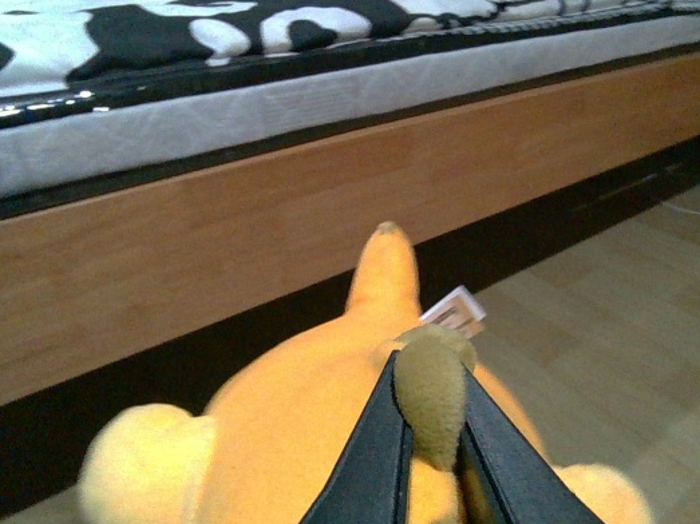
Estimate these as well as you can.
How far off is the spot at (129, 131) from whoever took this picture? It's about 44.9 centimetres away.
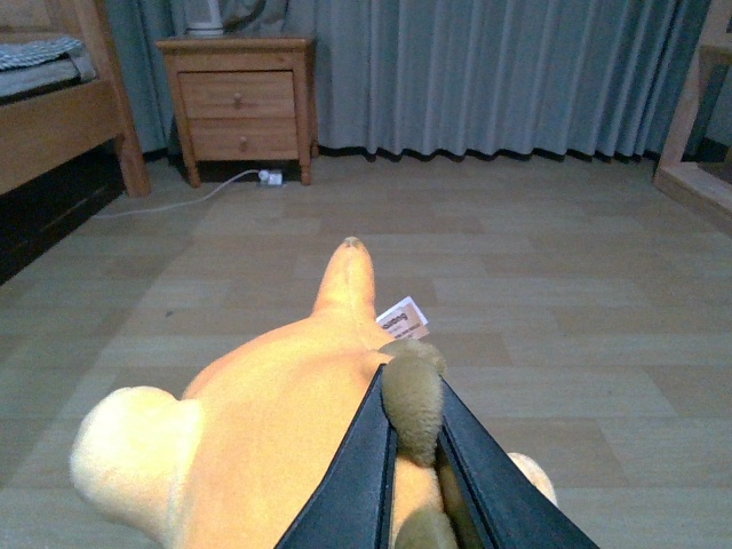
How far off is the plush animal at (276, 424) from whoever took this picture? It's about 13.2 centimetres away.
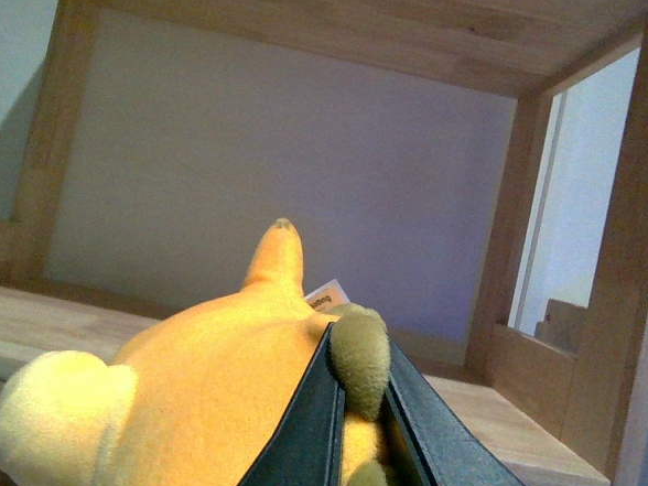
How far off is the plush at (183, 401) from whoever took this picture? It's about 11.9 centimetres away.
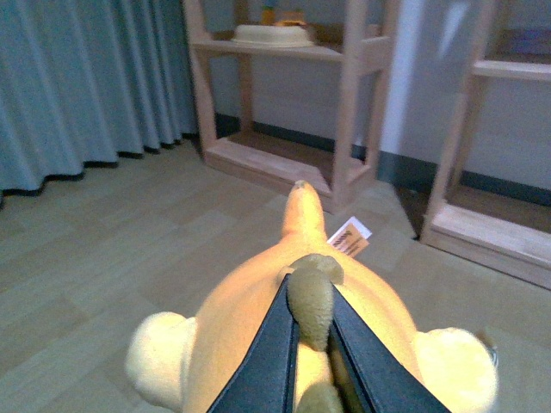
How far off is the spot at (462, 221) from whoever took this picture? It's about 104.0 centimetres away.
